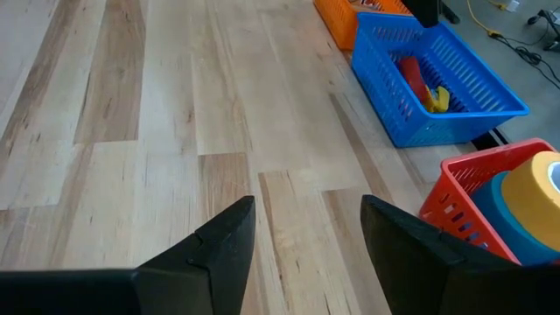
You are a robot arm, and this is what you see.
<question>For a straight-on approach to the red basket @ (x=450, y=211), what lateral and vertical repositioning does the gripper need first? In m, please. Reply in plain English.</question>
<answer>Move the gripper 0.100 meters to the right and 0.045 meters down.</answer>
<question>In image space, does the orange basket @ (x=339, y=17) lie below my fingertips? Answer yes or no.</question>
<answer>No.</answer>
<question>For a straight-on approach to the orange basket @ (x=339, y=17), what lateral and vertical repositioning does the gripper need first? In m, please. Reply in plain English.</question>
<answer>Move the gripper 0.052 meters to the right and 0.095 meters up.</answer>
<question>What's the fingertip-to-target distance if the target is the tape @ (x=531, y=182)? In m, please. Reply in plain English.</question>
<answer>Close to 0.150 meters.</answer>
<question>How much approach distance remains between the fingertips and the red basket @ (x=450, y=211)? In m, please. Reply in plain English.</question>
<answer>Something like 0.069 meters.</answer>
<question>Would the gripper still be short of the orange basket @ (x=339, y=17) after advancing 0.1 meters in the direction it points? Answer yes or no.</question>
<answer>Yes</answer>
